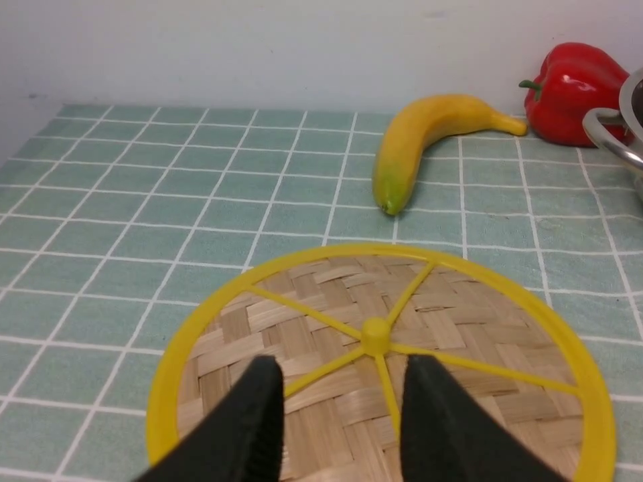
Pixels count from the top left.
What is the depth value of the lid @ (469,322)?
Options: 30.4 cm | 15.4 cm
30.4 cm
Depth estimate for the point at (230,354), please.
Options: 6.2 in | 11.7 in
11.7 in
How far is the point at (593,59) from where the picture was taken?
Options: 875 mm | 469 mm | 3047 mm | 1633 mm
469 mm
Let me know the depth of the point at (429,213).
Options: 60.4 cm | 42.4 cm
42.4 cm
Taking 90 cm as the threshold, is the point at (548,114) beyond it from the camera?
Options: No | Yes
No
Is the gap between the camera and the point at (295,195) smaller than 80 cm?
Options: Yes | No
Yes
